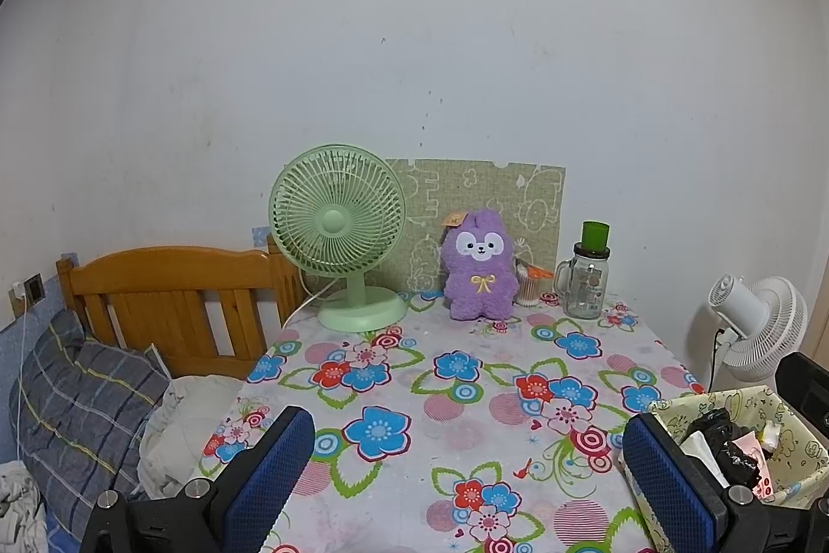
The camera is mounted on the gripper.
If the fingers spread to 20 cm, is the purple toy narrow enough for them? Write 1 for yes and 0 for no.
1
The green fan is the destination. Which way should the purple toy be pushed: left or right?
left
